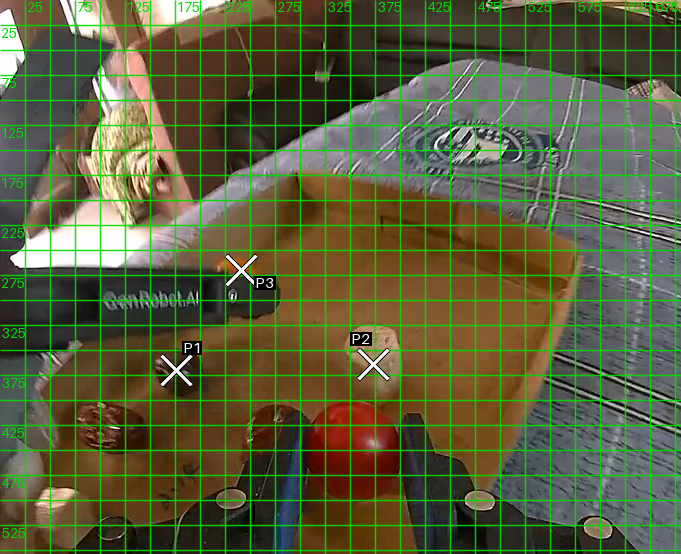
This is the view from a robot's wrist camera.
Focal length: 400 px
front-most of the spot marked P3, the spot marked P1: The spot marked P1
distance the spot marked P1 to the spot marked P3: 7 cm
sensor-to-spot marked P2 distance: 16 cm
